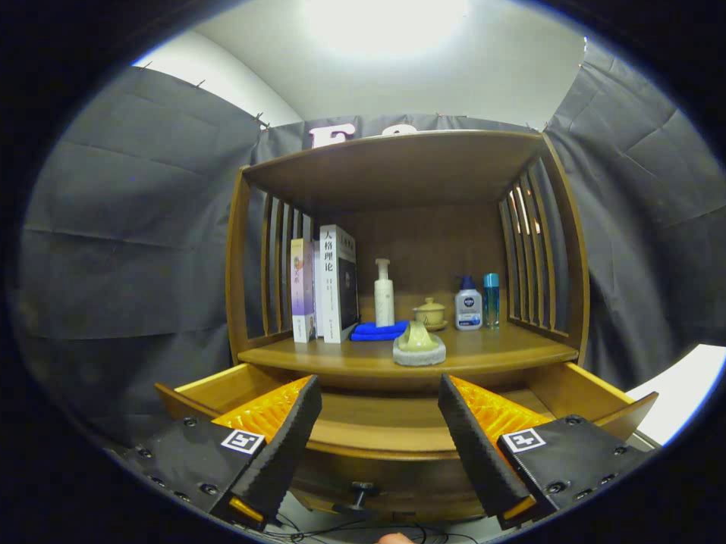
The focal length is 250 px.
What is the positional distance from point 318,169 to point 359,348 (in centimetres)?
39.0

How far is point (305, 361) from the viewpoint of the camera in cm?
35.0

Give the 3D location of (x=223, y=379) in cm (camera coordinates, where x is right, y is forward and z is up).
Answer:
(-22.5, 31.2, -18.8)

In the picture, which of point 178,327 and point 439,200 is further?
point 178,327

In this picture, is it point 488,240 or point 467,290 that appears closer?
point 467,290

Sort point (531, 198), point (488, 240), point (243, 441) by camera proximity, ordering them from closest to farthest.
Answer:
point (243, 441) → point (531, 198) → point (488, 240)

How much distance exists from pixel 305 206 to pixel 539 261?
574mm

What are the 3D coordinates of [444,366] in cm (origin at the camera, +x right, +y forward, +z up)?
(10.7, 29.5, -14.4)

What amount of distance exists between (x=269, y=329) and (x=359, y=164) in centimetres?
41.1

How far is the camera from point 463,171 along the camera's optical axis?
17.15 inches

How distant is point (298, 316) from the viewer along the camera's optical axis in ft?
1.608

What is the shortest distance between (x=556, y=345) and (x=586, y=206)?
39.60 inches

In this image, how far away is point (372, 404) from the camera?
378mm

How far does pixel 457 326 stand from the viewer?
52.2 centimetres

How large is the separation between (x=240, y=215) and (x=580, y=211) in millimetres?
1330

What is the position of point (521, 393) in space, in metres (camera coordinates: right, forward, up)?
(0.275, 0.321, -0.245)

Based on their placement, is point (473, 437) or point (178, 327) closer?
point (473, 437)

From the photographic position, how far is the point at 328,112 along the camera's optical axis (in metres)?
2.376

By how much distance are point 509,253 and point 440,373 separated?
17.22 inches

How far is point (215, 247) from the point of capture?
0.906 m

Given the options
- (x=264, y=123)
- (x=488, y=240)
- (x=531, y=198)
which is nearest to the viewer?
(x=531, y=198)

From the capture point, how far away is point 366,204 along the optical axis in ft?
2.126

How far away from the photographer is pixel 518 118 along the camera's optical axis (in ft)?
4.972
